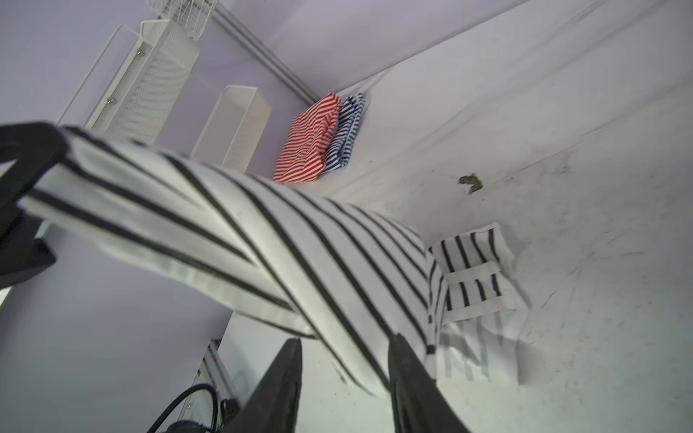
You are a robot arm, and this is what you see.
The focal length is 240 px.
The end-effector-frame vertical offset from the gripper line to the black-striped cloth at <133, 199> comes out to 4 centimeters up.
The black-striped cloth at <133, 199> lies to the gripper's left.
Depth-wise, along the approach, the black-striped cloth at <133, 199> lies in front of the fingers by 6 centimeters.
